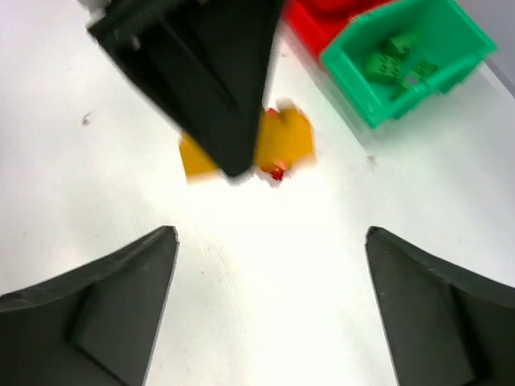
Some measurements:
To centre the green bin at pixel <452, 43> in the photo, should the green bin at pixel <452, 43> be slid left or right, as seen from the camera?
left

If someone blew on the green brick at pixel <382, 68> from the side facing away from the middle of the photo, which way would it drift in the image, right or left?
left

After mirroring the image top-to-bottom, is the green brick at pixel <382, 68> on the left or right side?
right

